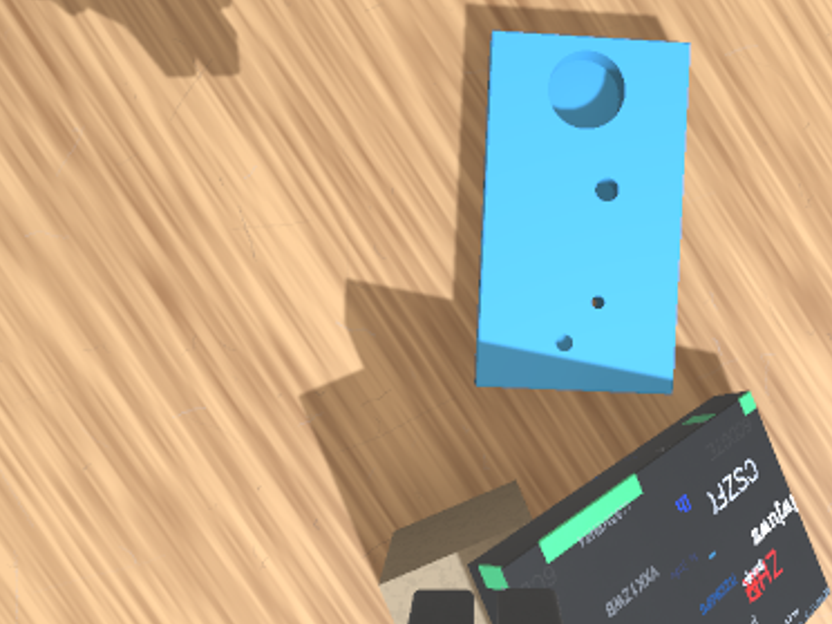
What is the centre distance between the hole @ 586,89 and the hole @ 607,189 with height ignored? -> 3.7 centimetres
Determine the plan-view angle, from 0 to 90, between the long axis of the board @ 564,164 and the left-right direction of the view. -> 87 deg
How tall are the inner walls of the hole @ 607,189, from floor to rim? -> 0.8 centimetres
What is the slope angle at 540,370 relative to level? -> 0 deg
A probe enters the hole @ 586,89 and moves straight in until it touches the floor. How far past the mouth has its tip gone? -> 1.0 centimetres
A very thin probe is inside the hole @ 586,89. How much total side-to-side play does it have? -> 2.9 centimetres
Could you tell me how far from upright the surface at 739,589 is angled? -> 56 deg
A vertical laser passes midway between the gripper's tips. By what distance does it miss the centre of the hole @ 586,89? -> 14.6 centimetres
